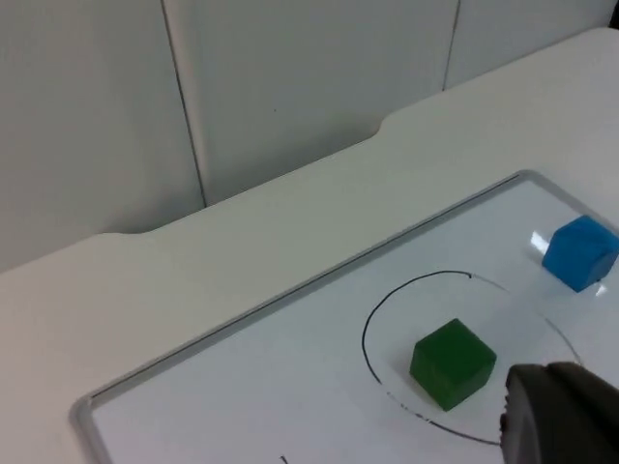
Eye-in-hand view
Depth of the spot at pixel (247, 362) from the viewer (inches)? approximately 22 in
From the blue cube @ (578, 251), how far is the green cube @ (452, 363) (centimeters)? approximately 20 cm
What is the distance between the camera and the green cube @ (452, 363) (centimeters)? approximately 49 cm
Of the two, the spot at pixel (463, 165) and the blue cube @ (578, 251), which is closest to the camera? the blue cube @ (578, 251)
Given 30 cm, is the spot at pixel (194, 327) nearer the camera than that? no
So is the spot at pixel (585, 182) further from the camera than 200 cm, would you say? no
